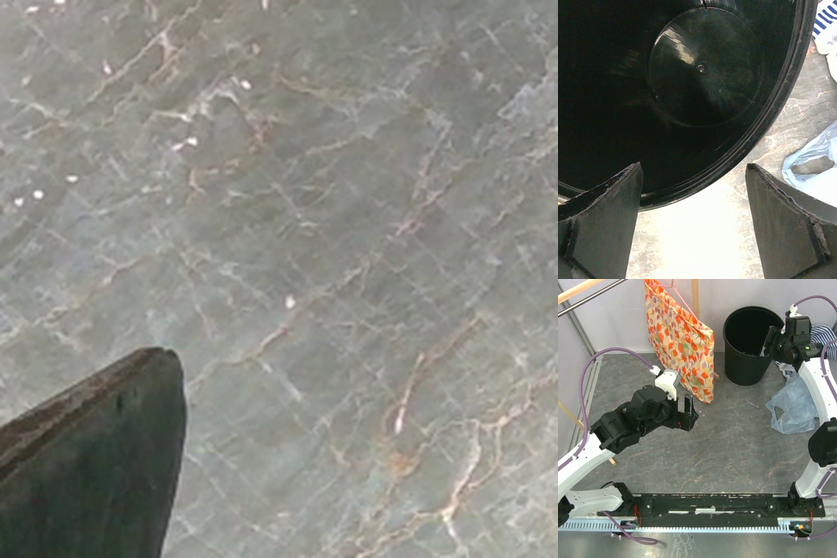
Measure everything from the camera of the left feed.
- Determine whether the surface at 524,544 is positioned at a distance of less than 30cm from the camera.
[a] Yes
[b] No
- b
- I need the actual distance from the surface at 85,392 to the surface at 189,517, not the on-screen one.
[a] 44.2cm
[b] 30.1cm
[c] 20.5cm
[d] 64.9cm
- b
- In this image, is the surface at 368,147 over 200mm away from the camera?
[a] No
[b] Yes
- b
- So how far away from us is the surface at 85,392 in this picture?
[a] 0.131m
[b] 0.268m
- a
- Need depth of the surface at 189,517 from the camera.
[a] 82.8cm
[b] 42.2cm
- b
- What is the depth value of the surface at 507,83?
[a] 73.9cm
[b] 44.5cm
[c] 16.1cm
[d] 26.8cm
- b
